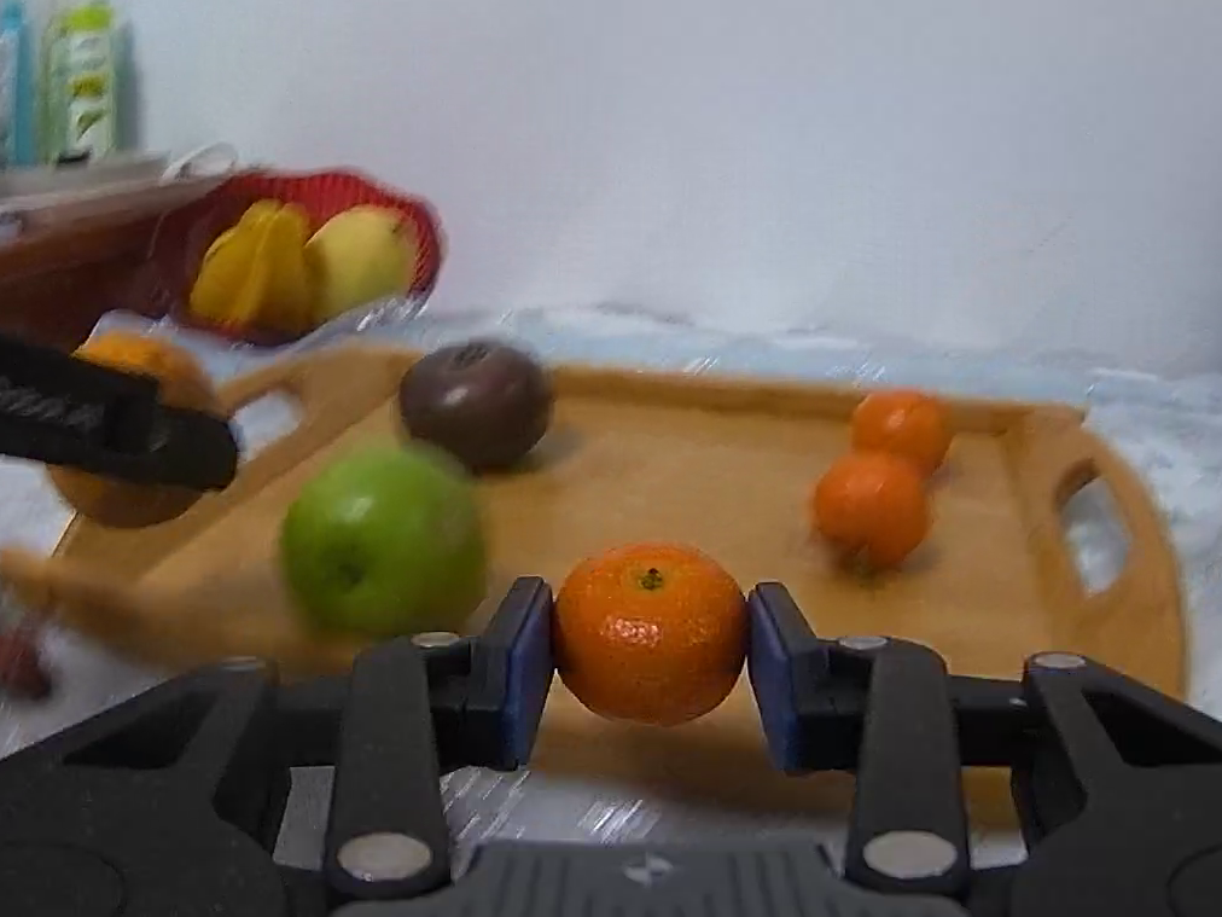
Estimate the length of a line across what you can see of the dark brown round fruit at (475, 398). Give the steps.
Physical span ~ 6.2 cm
Endpoints: (415, 362), (541, 438)
Span in the image = sqrt((541 - 415)**2 + (438 - 362)**2) = 147 px
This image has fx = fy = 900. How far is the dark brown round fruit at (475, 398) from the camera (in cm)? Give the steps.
Distance from the camera = focal length * physical span / span in the image = 900 * 6.2 / 147 = 38.0 cm
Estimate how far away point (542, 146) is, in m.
0.78
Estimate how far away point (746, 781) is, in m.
0.19
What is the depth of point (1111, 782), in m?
0.06
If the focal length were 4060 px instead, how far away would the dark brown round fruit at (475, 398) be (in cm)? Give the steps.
Distance from the camera = focal length * physical span / span in the image = 4060 * 6.2 / 147 = 171.2 cm
